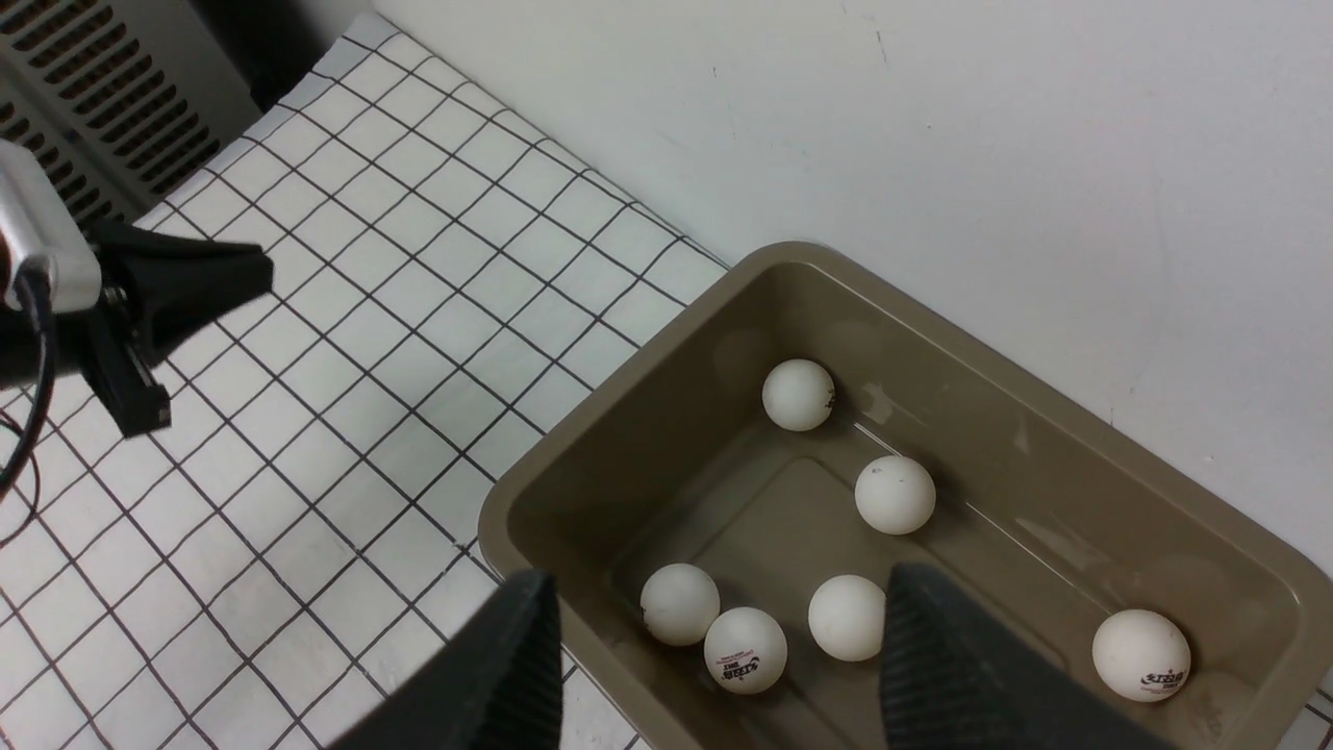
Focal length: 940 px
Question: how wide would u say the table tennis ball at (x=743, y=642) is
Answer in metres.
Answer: About 0.04 m

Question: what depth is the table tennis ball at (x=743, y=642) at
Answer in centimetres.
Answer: About 44 cm

